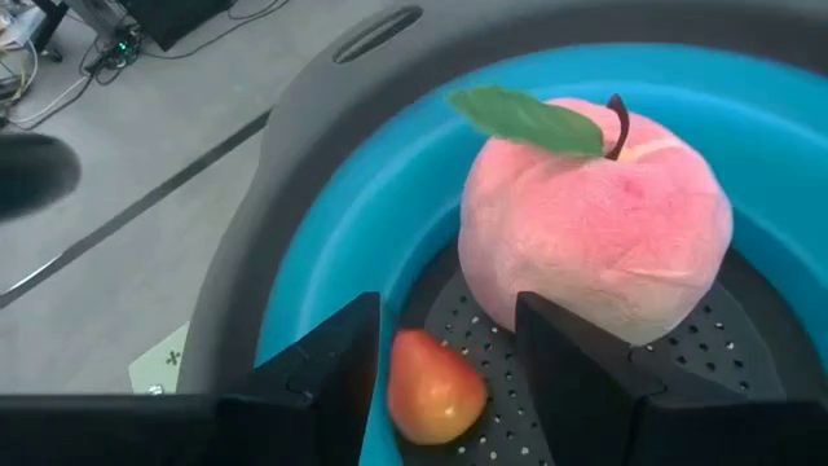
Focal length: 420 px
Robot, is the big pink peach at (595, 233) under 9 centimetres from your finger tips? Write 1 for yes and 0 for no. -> 1
